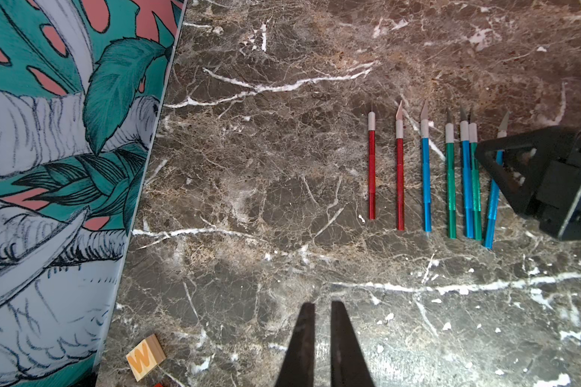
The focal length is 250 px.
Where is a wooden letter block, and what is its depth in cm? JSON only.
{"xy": [146, 356], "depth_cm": 27.6}
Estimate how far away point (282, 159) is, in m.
0.306
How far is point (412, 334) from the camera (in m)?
0.250
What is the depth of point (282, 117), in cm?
31.6
